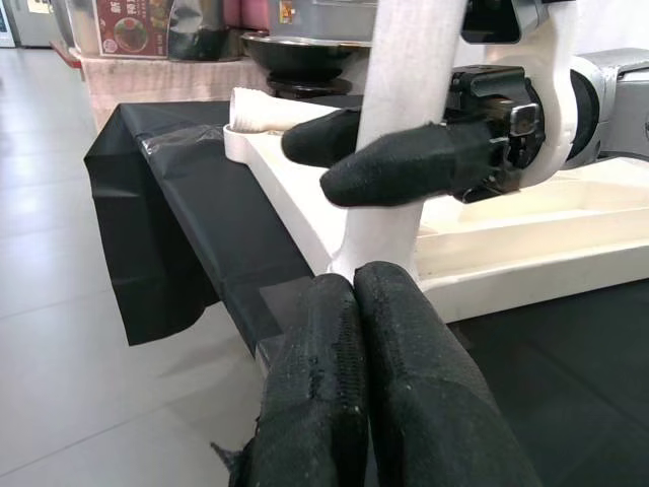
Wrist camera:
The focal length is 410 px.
I need to know if the surface at (176, 293) is closer than 400 millimetres to the camera.
Answer: No.
What distance separates the surface at (363, 297) from the camera? In mm, please.
Answer: Roughly 83 millimetres.
Depth reading at the surface at (162, 330)? In mm, please.
Answer: Roughly 861 millimetres.
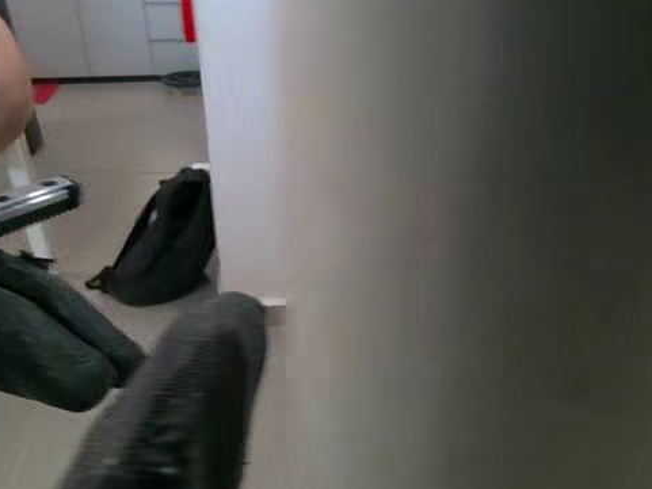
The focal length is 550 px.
I need to know if the surface at (60, 396) is closer than 90 millimetres to the camera.
Answer: No.
What distance separates the surface at (210, 325) from the camera? In mm, please.
Answer: Roughly 86 millimetres.
Depth reading at the surface at (80, 386)? In mm, please.
Answer: Roughly 168 millimetres.
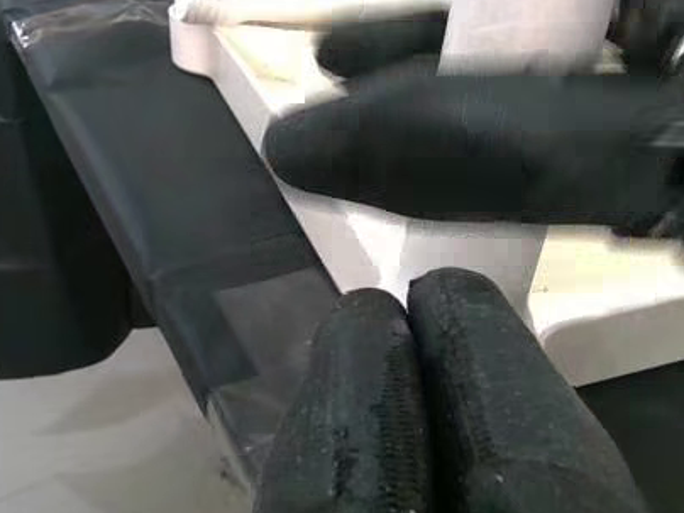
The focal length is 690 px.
I need to know if the surface at (610, 307) is closer than 100 millimetres to the camera.
Answer: No.
What distance separates the surface at (226, 114) from the camera? In mm, please.
Answer: Roughly 407 millimetres.
Depth reading at the surface at (435, 119)? In mm, please.
Answer: Roughly 116 millimetres.
